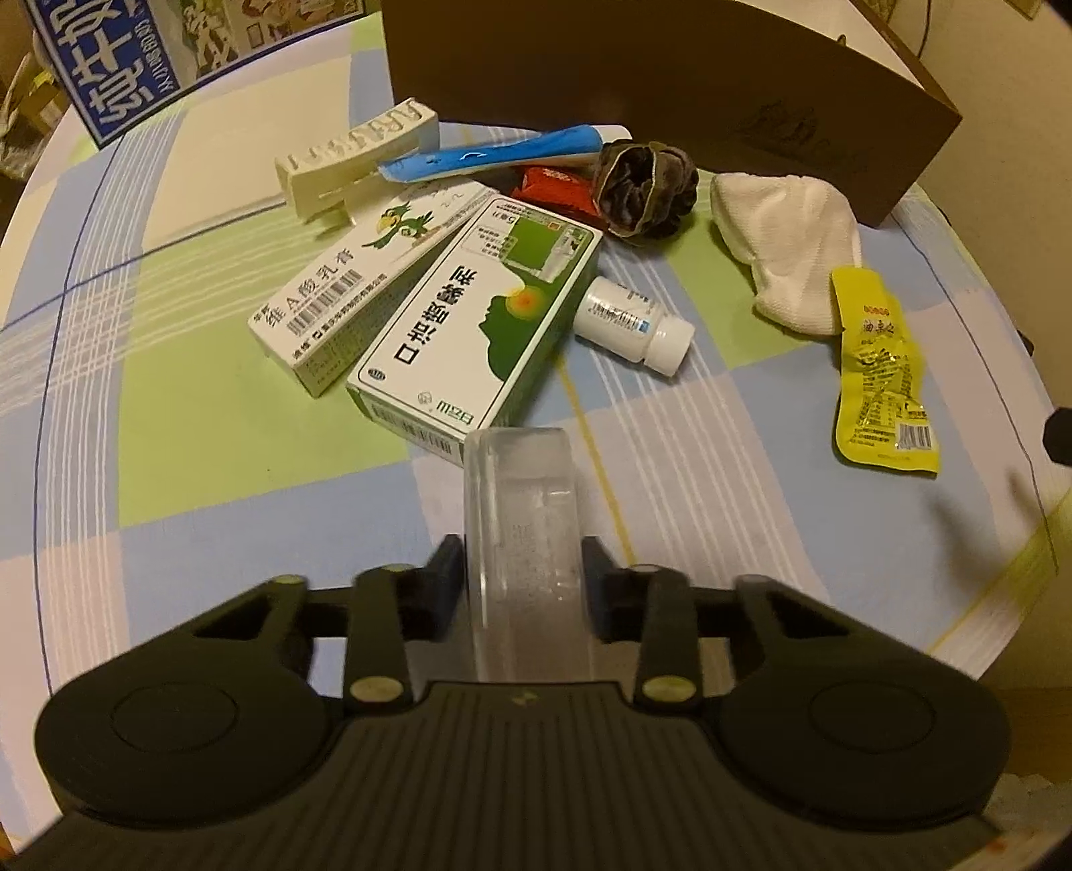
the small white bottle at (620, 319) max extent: 5 centimeters
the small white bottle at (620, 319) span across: 3 centimeters
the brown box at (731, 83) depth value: 20 centimeters
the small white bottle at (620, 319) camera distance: 19 centimeters
